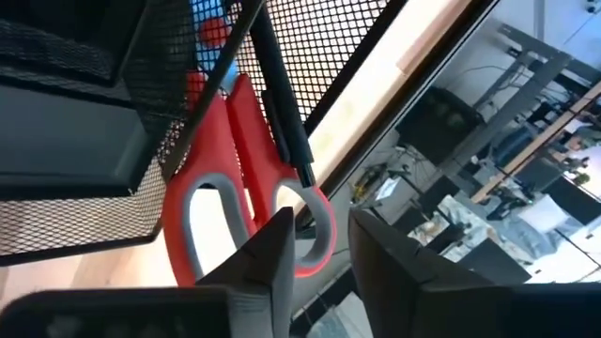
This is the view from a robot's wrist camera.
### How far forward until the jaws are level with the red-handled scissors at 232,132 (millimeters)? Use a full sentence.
Only counting the approach direction, the red-handled scissors at 232,132 is forward of the fingertip plane by 23 mm.

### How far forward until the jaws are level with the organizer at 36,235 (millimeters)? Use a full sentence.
Only counting the approach direction, the organizer at 36,235 is forward of the fingertip plane by 82 mm.

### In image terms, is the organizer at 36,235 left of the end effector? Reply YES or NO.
YES

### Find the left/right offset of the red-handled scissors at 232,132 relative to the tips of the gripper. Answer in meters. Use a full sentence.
The left-right offset of the red-handled scissors at 232,132 with respect to the end effector is 0.037 m left.

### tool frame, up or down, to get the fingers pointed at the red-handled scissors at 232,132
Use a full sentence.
For pointing at the red-handled scissors at 232,132, the required vertical shift in the gripper frame is up.

